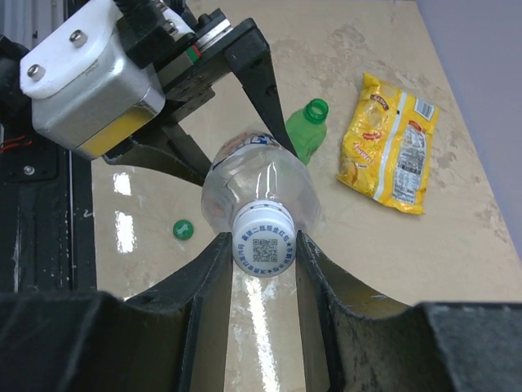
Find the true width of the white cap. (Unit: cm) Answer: 2.8
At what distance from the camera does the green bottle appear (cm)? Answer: 42.7
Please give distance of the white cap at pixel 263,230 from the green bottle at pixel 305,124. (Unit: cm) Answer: 31.2
